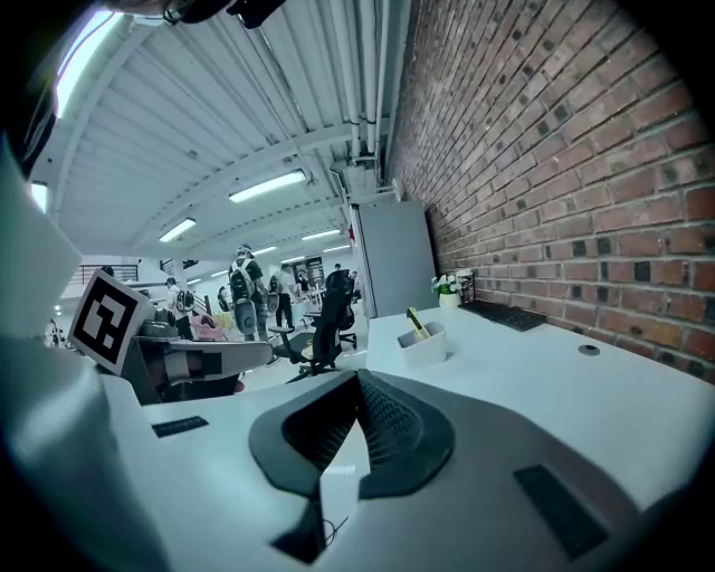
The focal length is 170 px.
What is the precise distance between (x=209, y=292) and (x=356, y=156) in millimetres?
4606

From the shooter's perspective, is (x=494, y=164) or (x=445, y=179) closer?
(x=494, y=164)

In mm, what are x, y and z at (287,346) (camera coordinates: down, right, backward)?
(495, -589, -1290)

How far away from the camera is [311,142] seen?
1.624m

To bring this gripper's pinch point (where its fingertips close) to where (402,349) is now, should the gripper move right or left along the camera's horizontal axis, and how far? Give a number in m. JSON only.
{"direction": "right", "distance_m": 0.108}

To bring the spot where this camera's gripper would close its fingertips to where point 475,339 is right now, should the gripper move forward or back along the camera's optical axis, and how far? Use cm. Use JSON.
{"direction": "forward", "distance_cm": 33.3}

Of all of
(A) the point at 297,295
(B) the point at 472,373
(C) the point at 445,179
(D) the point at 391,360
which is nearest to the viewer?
(B) the point at 472,373

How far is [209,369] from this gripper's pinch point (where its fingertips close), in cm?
12.4

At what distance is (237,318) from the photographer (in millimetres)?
1724

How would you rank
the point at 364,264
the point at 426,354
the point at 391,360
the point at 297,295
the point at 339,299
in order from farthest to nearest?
1. the point at 297,295
2. the point at 339,299
3. the point at 364,264
4. the point at 391,360
5. the point at 426,354

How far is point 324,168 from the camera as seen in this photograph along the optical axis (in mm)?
2365

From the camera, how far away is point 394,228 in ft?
3.786

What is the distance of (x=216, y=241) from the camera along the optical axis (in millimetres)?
3487

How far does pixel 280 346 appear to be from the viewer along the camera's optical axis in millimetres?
1379

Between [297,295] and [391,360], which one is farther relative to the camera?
[297,295]

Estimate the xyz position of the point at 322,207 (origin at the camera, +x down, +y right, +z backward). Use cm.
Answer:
(-173.6, -80.5, -344.5)

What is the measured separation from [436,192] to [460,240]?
40.1 cm

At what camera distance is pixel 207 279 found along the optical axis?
139.60 inches

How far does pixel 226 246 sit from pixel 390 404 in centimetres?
493.6

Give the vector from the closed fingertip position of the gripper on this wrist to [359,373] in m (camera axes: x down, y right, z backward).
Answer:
(0.002, 0.007, 0.006)

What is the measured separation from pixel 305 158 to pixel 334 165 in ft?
1.456

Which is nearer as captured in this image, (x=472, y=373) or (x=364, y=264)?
(x=472, y=373)

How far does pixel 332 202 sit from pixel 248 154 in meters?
1.980

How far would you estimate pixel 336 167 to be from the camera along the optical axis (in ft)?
7.223

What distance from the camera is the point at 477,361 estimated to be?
336 mm

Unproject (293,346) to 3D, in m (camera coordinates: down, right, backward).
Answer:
(0.535, -0.587, -1.403)

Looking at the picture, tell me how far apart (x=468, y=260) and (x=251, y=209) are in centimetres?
390.6
